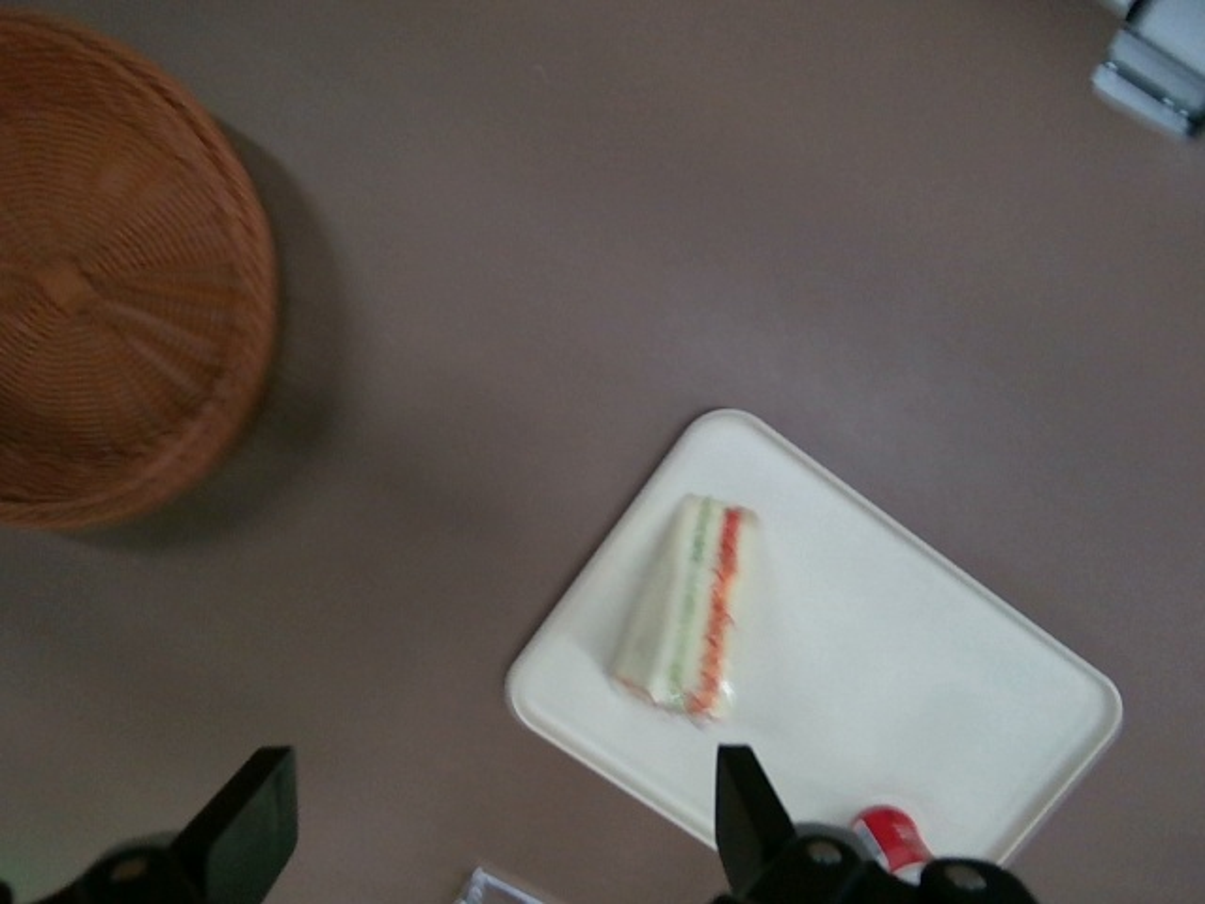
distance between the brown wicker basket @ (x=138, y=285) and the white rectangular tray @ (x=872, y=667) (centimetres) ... 54.7
